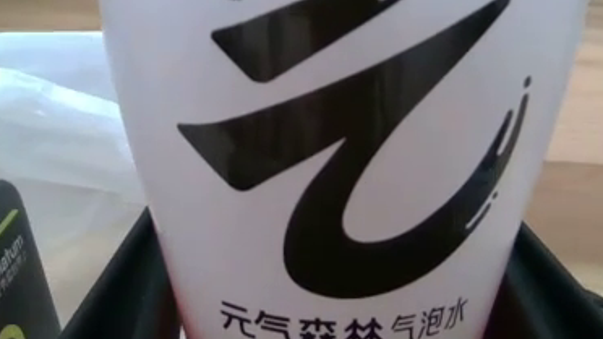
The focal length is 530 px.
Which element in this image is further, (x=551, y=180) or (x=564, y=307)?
(x=551, y=180)

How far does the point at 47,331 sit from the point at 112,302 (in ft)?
0.214

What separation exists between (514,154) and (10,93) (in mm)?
162

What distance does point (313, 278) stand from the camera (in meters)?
0.068

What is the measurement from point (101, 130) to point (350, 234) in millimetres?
155

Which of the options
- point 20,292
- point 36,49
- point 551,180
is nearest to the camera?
point 20,292

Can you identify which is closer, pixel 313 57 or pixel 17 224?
pixel 313 57

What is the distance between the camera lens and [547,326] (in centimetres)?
8.4

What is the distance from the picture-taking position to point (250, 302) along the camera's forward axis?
72 mm

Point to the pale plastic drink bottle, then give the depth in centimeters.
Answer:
(339, 133), 5.9 centimeters

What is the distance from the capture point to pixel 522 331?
0.274 ft

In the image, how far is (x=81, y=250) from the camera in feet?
0.662

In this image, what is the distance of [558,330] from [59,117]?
16.6 cm

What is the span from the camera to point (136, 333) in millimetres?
80

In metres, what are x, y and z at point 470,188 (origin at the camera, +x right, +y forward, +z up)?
(0.021, 0.065, -0.002)

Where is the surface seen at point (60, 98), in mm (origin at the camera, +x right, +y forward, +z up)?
(-84, 185, 25)

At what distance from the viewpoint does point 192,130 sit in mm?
62

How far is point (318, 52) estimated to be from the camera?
0.055 m
